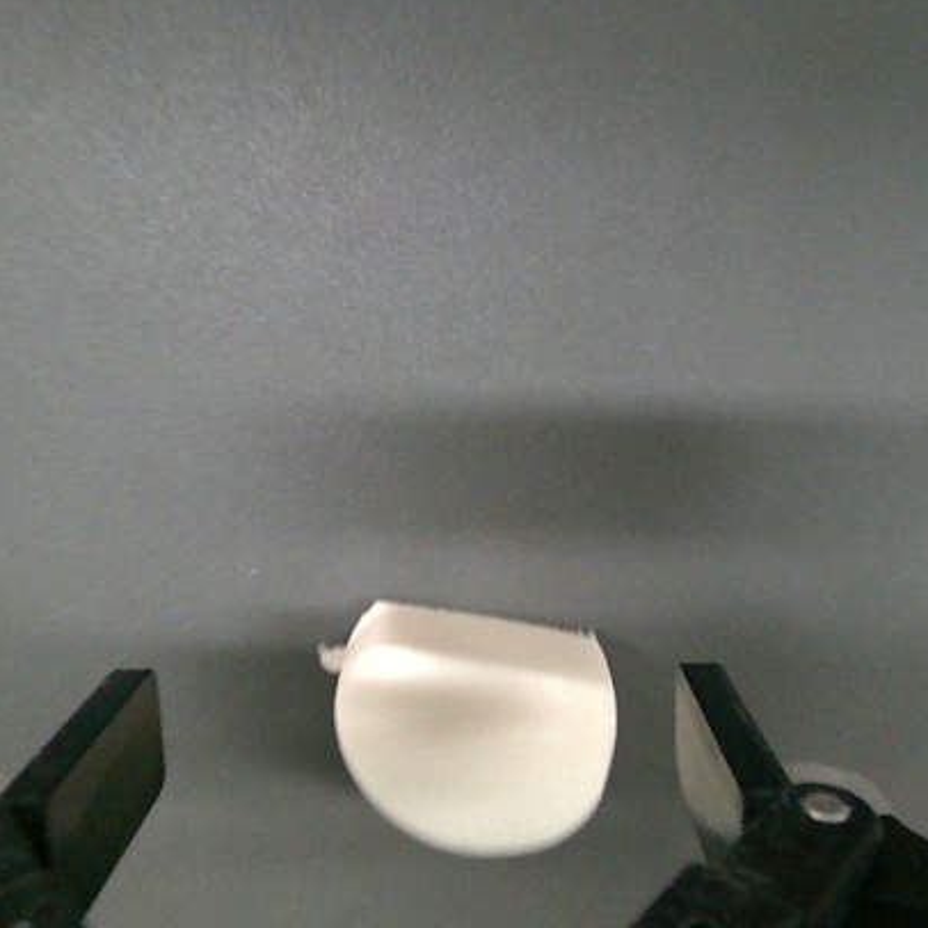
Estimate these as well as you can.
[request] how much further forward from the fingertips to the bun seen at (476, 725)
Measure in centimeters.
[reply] 2.5
